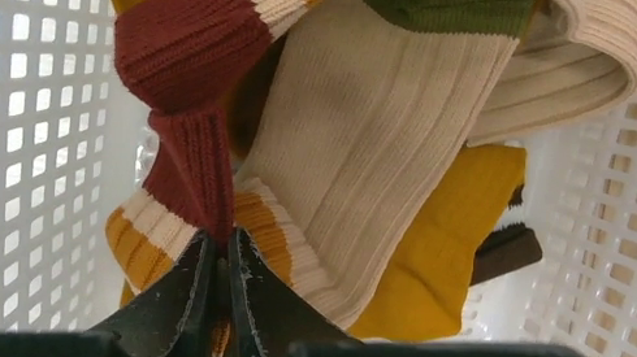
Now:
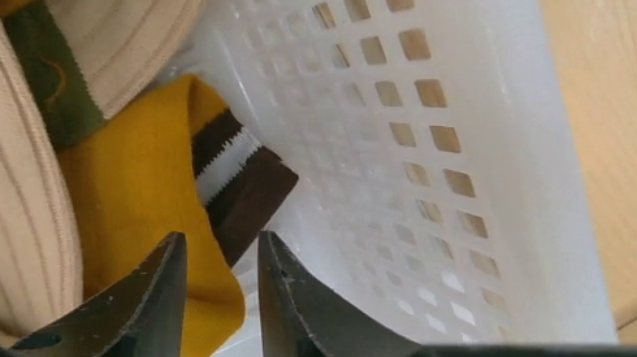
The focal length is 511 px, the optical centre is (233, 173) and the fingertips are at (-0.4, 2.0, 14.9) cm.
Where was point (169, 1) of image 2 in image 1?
[562, 101]
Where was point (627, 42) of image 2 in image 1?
out of view
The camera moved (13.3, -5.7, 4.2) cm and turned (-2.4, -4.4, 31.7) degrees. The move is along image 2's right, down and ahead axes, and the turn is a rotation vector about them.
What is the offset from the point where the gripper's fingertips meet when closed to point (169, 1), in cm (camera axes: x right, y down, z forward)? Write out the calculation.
Match in image 1: (562, 101)
Lens distortion: small
With the camera's turn undone = (562, 101) rotated by (2.4, 4.4, -31.7) degrees = (523, -108)
Shift in x = 523 - 169 = 354 px
Pixels from centre = 523 - 233 = 290 px
Depth = (focal length * move right - pixels from centre * move ahead) / shift = (511 * 13.3 - 290 * 4.2) / 354 = (6796.3 - 1218) / 354 = 5578.3 / 354 = 15.8 cm
Right of the camera = (x - centre x) * depth / focal length = (169 - 233) * 15.8 / 511 = -2.0 cm
Down from the camera = (y - centre y) * depth / focal length = (1 - 173) * 15.8 / 511 = -5.3 cm
From the fingertips = (right, down, depth) - fingertips = (-2.0, -5.3, 15.8) - (-0.4, 2.0, 14.9) = (-1.6, -7.3, 0.9) cm
Between the fingers? no
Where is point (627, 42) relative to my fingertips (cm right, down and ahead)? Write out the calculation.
Match in image 1: out of view, so can't triangulate
Depth ≈ 19.8 cm
Right of the camera ≈ 15.5 cm
Down from the camera ≈ -5.2 cm
From the fingertips = (right, down, depth) - fingertips = (15.5, -5.2, 19.8) - (-0.4, 2.0, 14.9) = (15.9, -7.2, 4.9) cm
Between the fingers? no
